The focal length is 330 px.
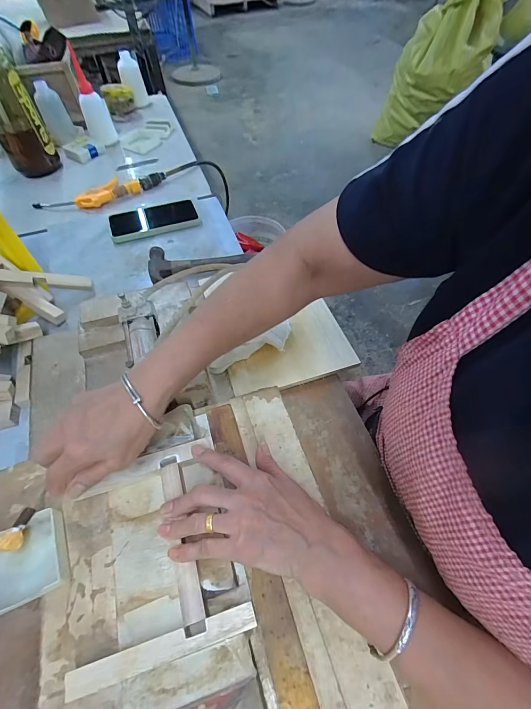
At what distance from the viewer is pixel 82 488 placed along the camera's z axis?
30.1 cm

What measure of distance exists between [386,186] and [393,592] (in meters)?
0.281

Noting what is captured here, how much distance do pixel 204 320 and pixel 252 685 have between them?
11.55 inches

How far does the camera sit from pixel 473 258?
0.205 meters

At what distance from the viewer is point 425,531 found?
223 mm

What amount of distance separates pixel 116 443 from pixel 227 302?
0.518 feet

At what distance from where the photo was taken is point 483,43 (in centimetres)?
181.6

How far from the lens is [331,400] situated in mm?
423

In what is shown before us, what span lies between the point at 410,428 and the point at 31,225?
2.640ft

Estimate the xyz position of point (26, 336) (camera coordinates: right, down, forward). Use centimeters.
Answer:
(-34.4, -2.0, 50.0)

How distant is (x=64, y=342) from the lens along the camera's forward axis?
50.8 centimetres

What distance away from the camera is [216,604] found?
0.272 m

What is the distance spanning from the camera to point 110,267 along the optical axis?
24.48 inches

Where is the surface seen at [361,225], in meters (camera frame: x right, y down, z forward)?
(0.069, -0.089, 0.246)

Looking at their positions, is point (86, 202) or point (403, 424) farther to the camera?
point (86, 202)

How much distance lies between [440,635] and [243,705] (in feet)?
0.505

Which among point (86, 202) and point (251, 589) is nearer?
point (251, 589)

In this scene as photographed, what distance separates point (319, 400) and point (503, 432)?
25.7 centimetres

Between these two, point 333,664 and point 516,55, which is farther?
point 333,664

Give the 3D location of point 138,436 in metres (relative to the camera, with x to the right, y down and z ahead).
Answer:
(-0.114, 0.076, 0.297)

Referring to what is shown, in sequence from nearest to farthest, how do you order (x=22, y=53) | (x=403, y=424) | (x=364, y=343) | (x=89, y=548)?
(x=403, y=424)
(x=89, y=548)
(x=22, y=53)
(x=364, y=343)

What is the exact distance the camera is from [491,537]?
6.72 inches

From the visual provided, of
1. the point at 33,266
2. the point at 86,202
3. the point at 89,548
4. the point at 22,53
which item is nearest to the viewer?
the point at 89,548
